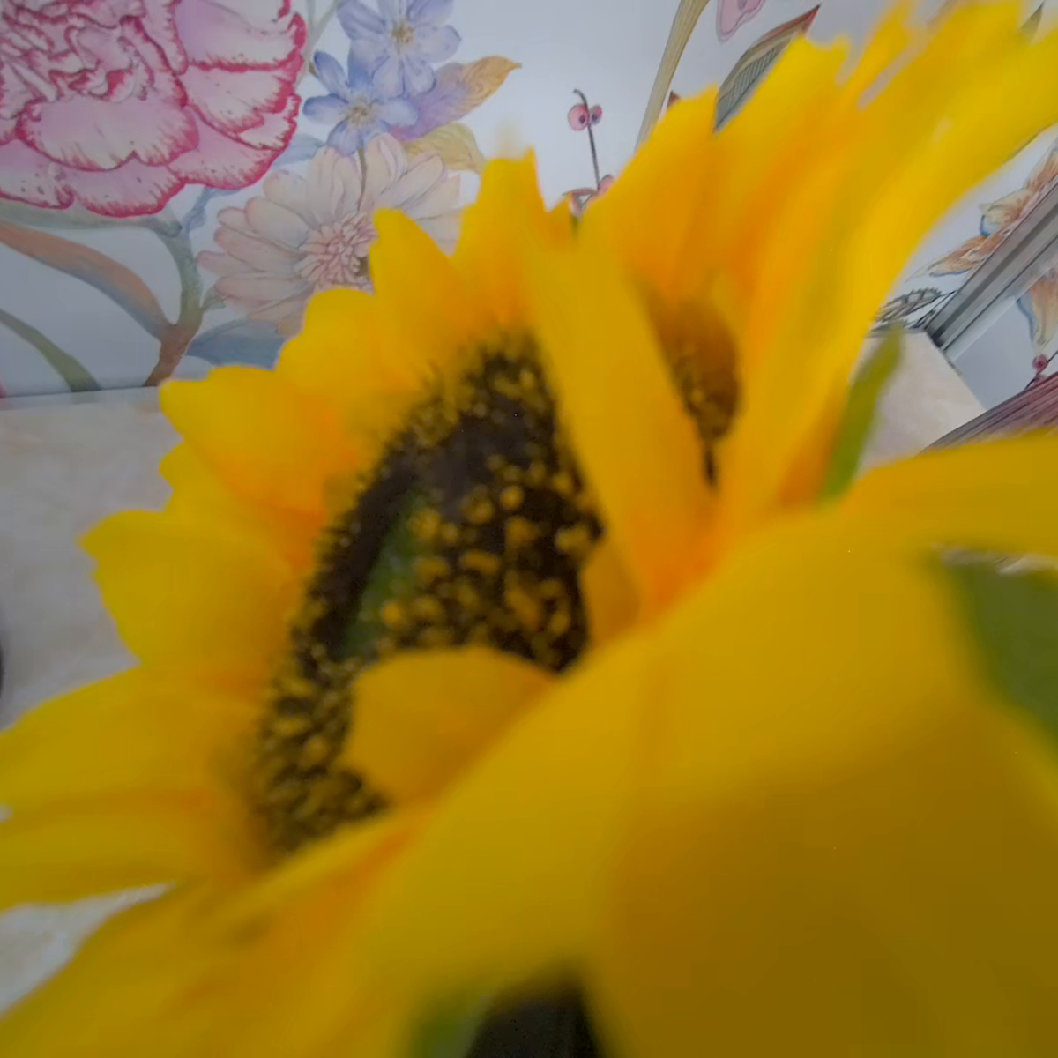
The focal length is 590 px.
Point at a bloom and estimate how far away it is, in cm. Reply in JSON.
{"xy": [292, 240], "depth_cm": 30.8}
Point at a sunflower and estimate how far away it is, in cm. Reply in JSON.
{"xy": [638, 839], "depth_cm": 5.8}
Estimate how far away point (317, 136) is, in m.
0.28
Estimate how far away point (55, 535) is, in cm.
26.8
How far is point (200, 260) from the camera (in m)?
0.30
